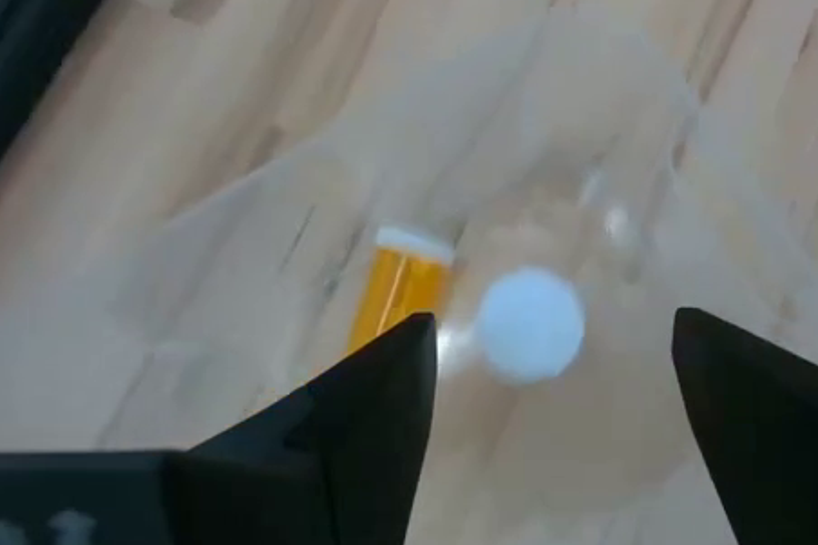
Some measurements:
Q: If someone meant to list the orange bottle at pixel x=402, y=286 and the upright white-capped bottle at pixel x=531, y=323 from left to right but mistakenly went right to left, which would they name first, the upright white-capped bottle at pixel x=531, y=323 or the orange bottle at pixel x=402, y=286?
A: the upright white-capped bottle
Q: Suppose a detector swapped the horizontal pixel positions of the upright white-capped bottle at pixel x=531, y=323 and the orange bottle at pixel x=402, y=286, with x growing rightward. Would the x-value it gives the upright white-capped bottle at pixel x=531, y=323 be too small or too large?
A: too small
